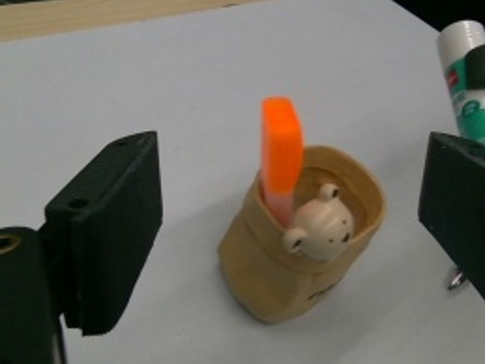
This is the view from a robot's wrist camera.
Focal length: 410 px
**Question:** narrower than 0.0073 m, the orange marker?
A: Yes
B: No
**Answer:** B

